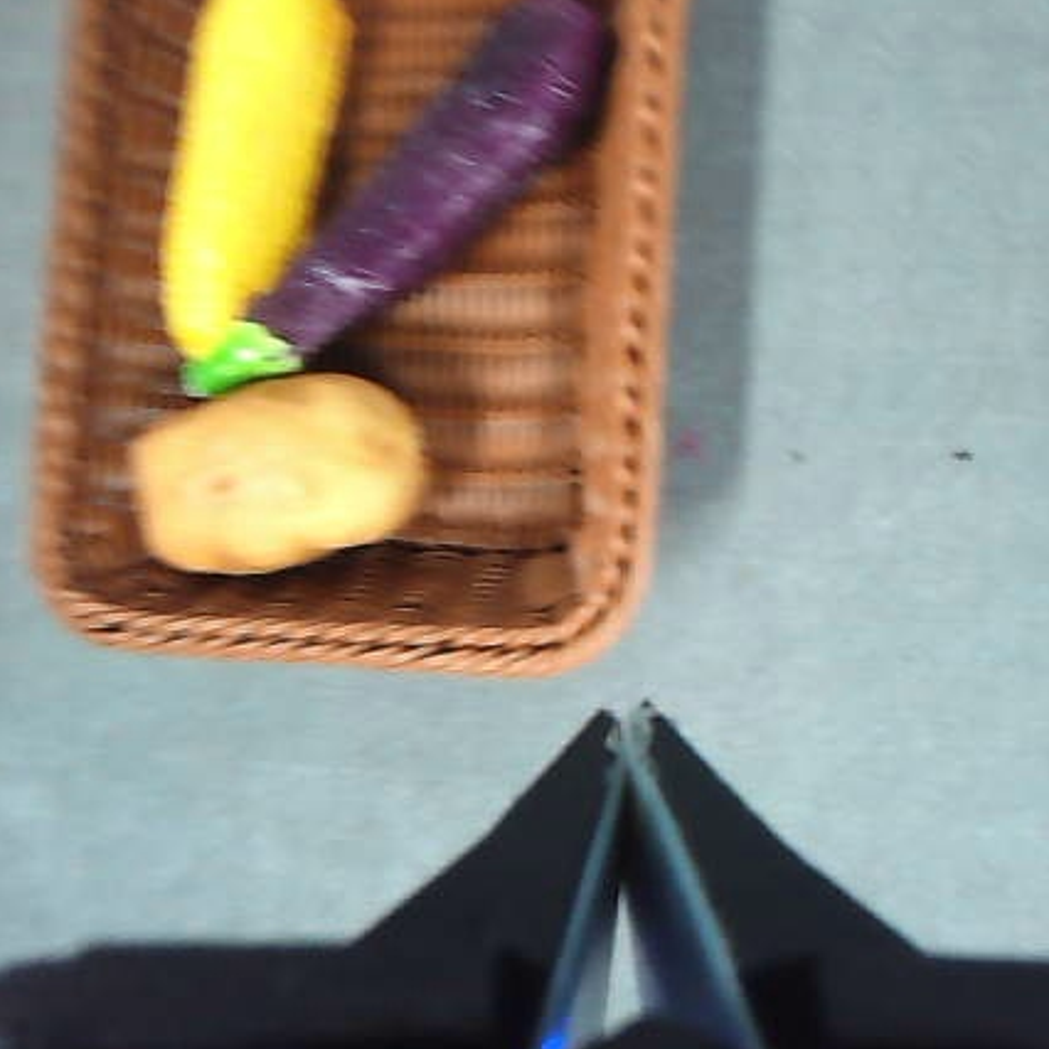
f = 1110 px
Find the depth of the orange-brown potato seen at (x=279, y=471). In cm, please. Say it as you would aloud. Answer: Thirty-two centimetres.
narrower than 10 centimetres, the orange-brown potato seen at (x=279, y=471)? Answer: Yes.
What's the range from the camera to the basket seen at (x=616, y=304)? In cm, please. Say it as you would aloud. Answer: Thirty-two centimetres.
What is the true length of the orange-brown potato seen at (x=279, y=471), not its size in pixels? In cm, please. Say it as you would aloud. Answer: Nine centimetres.
